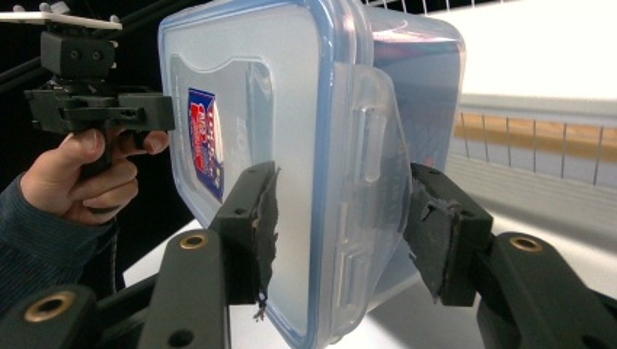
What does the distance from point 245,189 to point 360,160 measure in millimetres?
31

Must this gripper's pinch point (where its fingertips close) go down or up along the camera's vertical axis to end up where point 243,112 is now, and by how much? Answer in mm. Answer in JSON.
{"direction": "up", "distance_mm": 32}

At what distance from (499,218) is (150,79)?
1.097 metres

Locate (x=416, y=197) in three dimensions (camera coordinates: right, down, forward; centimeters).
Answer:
(3.1, 0.7, 9.1)

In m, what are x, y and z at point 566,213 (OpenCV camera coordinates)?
(0.244, 0.037, 0.296)

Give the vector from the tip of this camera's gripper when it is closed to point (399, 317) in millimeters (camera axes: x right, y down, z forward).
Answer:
(77, 128, 182)

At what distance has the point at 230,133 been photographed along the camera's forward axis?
158mm

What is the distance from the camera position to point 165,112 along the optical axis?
212mm

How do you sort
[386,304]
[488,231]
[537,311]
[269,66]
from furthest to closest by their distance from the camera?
[386,304] → [269,66] → [488,231] → [537,311]

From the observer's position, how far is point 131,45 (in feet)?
3.265

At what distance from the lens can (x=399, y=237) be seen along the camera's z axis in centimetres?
10.4

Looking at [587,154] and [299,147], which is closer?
[299,147]

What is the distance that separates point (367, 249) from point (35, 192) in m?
0.293

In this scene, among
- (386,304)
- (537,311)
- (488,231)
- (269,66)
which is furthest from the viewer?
(386,304)

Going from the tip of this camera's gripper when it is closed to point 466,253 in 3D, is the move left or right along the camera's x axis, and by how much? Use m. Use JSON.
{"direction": "right", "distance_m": 0.028}

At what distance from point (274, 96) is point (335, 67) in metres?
0.029

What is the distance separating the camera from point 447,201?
7.7 cm

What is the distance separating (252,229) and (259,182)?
0.74 inches

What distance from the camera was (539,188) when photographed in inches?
12.96

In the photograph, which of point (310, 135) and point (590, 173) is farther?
point (590, 173)

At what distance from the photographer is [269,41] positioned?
9.4 centimetres

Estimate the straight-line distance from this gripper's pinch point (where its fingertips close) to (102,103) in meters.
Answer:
0.188

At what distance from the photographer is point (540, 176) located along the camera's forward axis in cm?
34.0

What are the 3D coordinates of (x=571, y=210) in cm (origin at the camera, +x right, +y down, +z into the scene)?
(24.9, 3.4, 29.7)

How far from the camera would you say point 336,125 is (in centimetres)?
7.7
